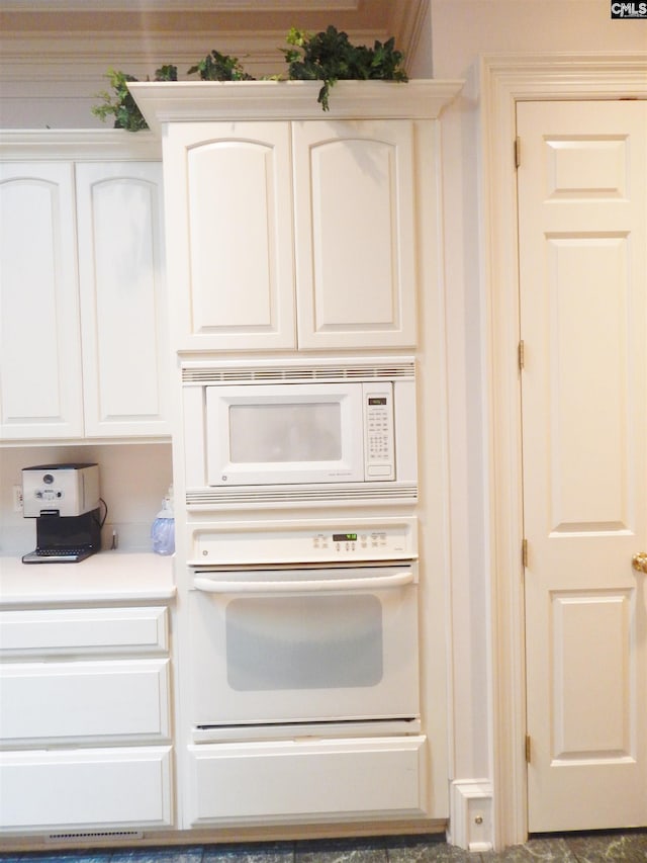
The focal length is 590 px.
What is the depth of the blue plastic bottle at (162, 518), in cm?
235.9
